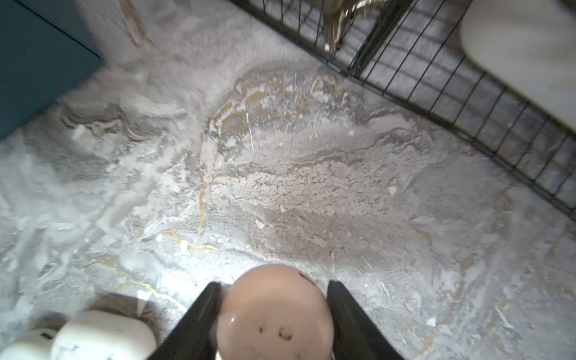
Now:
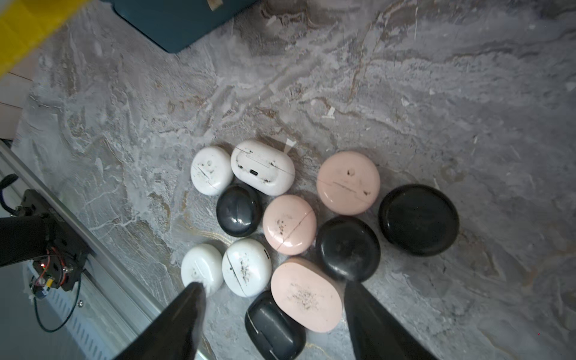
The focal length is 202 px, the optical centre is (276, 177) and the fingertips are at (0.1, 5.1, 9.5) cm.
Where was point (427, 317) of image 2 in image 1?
out of view
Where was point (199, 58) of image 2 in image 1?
out of view
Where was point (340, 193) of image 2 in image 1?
out of view
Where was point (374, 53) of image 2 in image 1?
[215, 169]
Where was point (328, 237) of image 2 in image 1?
out of view
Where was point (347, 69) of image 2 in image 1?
[190, 191]
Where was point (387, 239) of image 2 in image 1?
out of view
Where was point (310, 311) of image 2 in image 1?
out of view
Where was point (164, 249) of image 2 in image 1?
out of view
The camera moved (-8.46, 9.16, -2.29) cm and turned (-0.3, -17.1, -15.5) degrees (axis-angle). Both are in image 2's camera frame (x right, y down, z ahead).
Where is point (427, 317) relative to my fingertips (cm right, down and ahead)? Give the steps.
In image 1: out of view, so can't triangulate
Depth ≈ 15.3 cm
Right of the camera ≈ 11.5 cm
Down from the camera ≈ 10.0 cm
Offset = (right, down, depth) − fingertips = (11.5, 10.0, 15.3) − (0.1, 5.1, 9.5) = (11.4, 4.9, 5.8) cm
Between the fingers? no
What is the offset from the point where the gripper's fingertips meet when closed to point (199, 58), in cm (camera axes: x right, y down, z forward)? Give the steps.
In image 1: out of view, so can't triangulate
Depth ≈ 25.4 cm
Right of the camera ≈ -9.7 cm
Down from the camera ≈ -14.0 cm
Offset = (right, down, depth) − fingertips = (-9.7, -14.0, 25.4) − (0.1, 5.1, 9.5) = (-9.8, -19.1, 15.9) cm
Between the fingers? no
